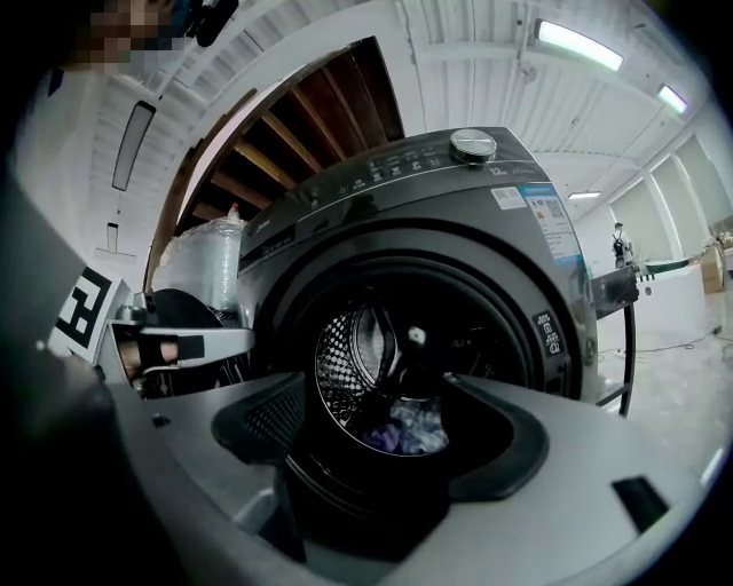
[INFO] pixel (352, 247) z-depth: 22.6 centimeters.
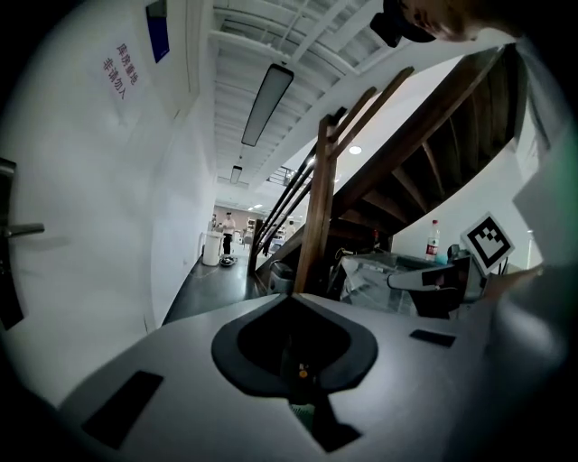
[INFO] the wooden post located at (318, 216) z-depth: 108.7 centimeters.
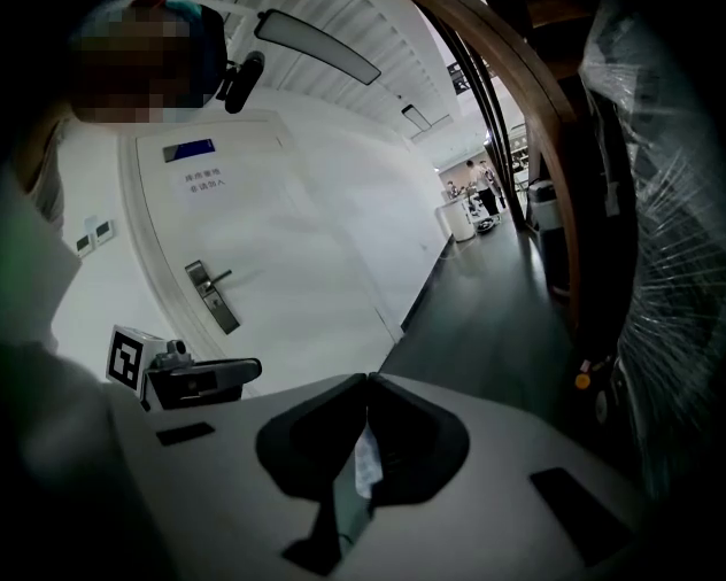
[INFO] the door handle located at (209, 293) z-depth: 57.7 centimeters.
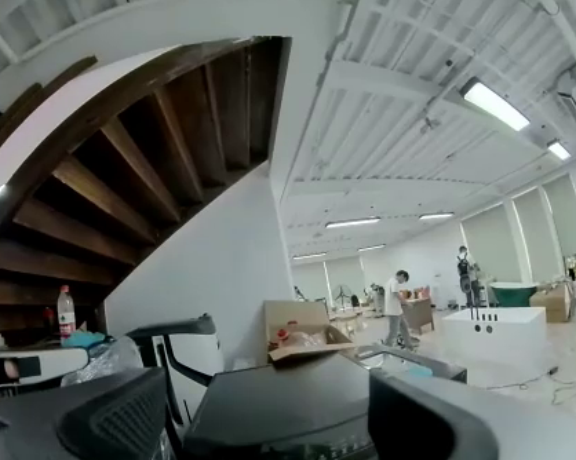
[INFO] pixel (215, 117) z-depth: 120.2 centimeters.
